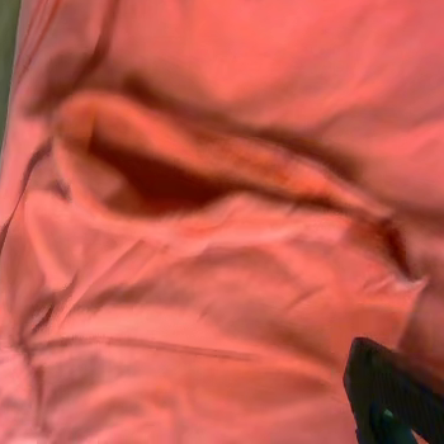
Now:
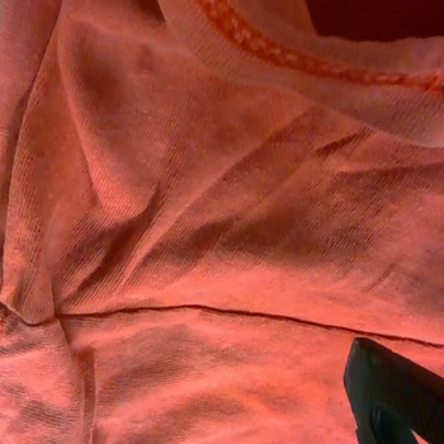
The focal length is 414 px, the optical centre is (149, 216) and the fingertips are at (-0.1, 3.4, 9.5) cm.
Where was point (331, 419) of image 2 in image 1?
[196, 412]
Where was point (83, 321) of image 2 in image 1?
[37, 346]
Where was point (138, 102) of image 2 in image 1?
[67, 226]
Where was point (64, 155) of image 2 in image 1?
[26, 256]
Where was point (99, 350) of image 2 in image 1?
[47, 368]
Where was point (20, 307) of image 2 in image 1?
[1, 339]
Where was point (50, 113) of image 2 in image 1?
[19, 236]
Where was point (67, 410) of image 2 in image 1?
[26, 401]
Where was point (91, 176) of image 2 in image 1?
[42, 267]
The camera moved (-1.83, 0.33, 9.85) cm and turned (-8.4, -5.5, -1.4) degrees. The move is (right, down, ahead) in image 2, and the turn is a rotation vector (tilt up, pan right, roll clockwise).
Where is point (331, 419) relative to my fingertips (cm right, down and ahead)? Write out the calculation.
In image 1: (196, 412)
Lens distortion: small
Corrected for the turn = (196, 412) rotated by (8.4, 5.5, 1.4) degrees = (229, 346)
Disparity in x = 229 - 331 = -102 px
Pixels from centre = 229 - 149 = 80 px
Depth = (focal length * move right - pixels from centre * move ahead) / disparity = (414 * (-1.83) - 80 * 9.85) / (-102) = (-757.62 - 788) / (-102) = -1545.62 / (-102) = 15.2 cm
Right of the camera = (x - centre x) * depth / focal length = (331 - 149) * 15.2 / 414 = 6.7 cm
Down from the camera = (y - centre y) * depth / focal length = (419 - 216) * 15.2 / 414 = 7.5 cm
From the fingertips = (right, down, depth) - fingertips = (6.7, 7.5, 15.2) - (-0.1, 3.4, 9.5) = (6.8, 4.1, 5.7) cm
Would the fingertips close on that exact spot? no
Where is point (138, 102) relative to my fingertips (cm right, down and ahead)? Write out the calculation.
In image 1: (67, 226)
Lens distortion: small
Corrected for the turn = (67, 226) rotated by (8.4, 5.5, 1.4) degrees = (108, 164)
Disparity in y = 164 - 102 = 62 px
Pixels from centre = 164 - 216 = -52 px
Depth = (focal length * move down - pixels from centre * move ahead) / disparity = (414 * 0.33 - (-52) * 9.85) / 62 = (136.62 - (-512.2)) / 62 = 648.82 / 62 = 10.5 cm
Right of the camera = (x - centre x) * depth / focal length = (138 - 149) * 10.5 / 414 = -0.3 cm
Down from the camera = (y - centre y) * depth / focal length = (102 - 216) * 10.5 / 414 = -2.9 cm
From the fingertips = (right, down, depth) - fingertips = (-0.3, -2.9, 10.5) - (-0.1, 3.4, 9.5) = (-0.2, -6.3, 1.0) cm
Would the fingertips close on that exact spot? no
